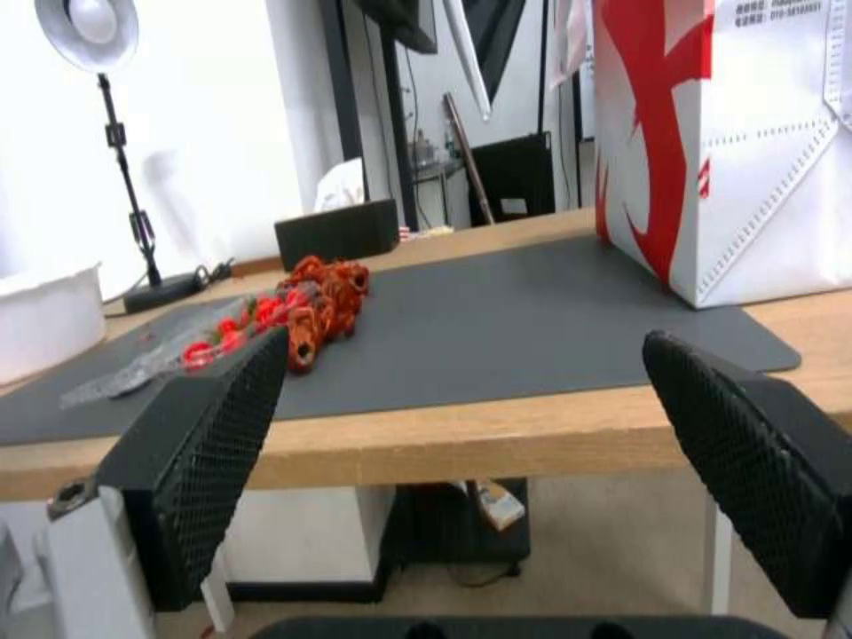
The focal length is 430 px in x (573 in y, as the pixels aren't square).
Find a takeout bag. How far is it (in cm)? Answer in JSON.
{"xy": [723, 98], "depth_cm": 29.9}
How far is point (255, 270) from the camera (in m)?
0.963
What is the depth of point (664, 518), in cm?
125.0
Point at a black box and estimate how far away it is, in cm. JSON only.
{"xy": [365, 229], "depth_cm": 83.4}
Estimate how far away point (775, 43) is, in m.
0.292
